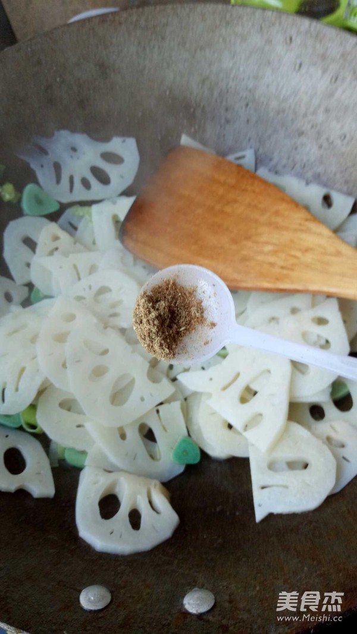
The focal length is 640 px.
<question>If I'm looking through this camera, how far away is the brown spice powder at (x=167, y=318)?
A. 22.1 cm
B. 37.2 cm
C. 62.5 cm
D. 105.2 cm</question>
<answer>A</answer>
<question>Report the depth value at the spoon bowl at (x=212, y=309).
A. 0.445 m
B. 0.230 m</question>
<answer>B</answer>
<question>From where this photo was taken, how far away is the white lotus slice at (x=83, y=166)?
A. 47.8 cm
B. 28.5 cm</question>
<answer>B</answer>
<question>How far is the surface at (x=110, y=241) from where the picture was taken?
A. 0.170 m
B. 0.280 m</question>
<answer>B</answer>
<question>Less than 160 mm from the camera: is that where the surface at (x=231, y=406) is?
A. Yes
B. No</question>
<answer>B</answer>
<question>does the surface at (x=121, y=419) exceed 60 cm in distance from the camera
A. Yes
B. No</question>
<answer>B</answer>
